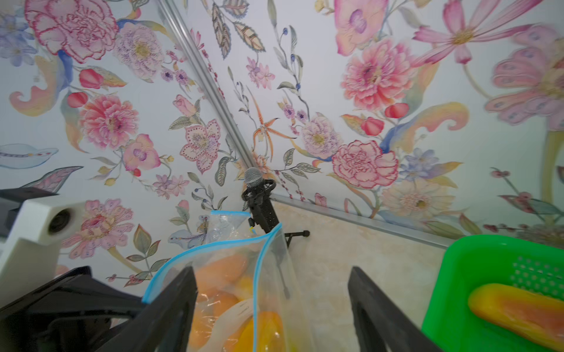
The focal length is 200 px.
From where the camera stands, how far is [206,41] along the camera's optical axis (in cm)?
59.5

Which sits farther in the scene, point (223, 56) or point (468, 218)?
point (223, 56)

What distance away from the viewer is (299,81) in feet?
1.51

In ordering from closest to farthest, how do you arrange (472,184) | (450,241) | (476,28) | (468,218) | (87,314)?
(87,314) < (476,28) < (472,184) < (468,218) < (450,241)

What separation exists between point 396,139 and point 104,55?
704 millimetres

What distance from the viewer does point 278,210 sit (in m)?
0.72

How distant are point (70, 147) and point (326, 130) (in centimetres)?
61.3

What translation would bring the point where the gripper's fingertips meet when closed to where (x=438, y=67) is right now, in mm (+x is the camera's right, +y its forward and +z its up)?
(239, 193, 189)

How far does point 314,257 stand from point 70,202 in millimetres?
477

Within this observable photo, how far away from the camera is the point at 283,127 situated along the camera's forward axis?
583 millimetres

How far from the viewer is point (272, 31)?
0.43m

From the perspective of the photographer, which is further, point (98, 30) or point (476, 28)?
point (98, 30)

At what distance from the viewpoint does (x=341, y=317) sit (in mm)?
379

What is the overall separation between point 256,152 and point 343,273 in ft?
1.56

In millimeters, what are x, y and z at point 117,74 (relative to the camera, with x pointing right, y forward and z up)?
(-410, 510, 229)

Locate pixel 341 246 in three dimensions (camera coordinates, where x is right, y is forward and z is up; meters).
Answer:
(0.168, 0.499, -0.184)

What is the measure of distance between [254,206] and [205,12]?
19.93 inches

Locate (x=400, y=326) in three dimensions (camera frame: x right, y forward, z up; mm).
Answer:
(39, 61, -46)

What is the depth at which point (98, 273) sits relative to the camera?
1.699 ft

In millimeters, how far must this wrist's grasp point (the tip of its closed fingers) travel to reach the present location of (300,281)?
430

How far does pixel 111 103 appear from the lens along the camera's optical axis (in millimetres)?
507

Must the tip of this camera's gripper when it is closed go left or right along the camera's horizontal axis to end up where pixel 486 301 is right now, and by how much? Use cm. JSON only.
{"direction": "right", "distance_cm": 28.8}

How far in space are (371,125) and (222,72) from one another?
47.1 centimetres

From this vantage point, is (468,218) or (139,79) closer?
(468,218)

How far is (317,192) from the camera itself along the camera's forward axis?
64.0cm

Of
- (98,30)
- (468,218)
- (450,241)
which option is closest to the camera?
(468,218)

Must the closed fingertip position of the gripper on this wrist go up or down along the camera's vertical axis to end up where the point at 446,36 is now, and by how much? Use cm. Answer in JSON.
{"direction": "up", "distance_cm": 21.8}
